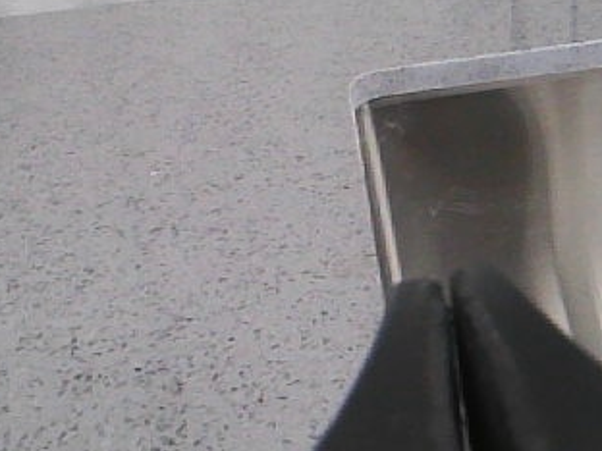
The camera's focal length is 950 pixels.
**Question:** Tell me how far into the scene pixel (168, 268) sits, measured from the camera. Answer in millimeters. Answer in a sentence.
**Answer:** Along the camera's viewing axis, pixel (168, 268) is 331 millimeters out.

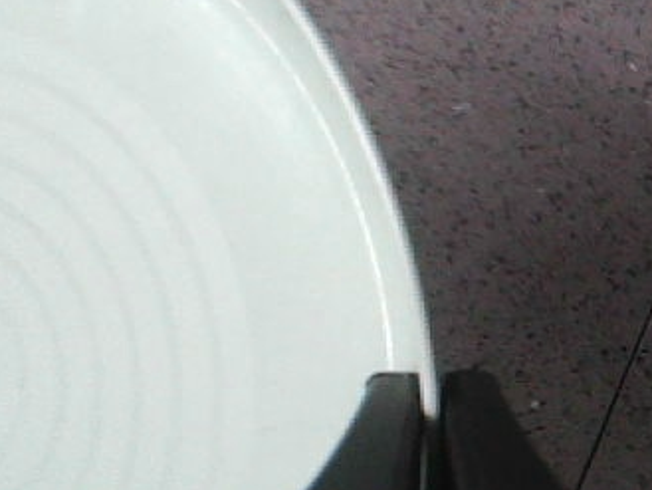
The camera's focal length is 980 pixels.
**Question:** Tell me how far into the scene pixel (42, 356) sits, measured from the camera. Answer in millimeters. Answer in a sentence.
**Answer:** Along the camera's viewing axis, pixel (42, 356) is 163 millimeters out.

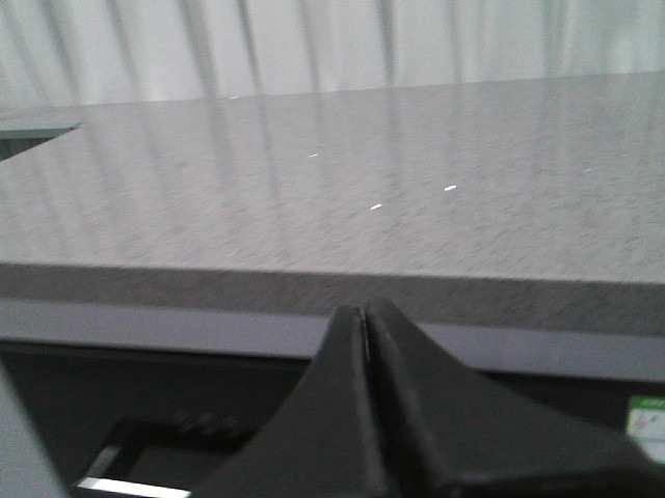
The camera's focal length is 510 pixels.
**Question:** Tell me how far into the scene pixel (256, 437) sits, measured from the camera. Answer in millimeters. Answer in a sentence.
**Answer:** Along the camera's viewing axis, pixel (256, 437) is 63 millimeters out.

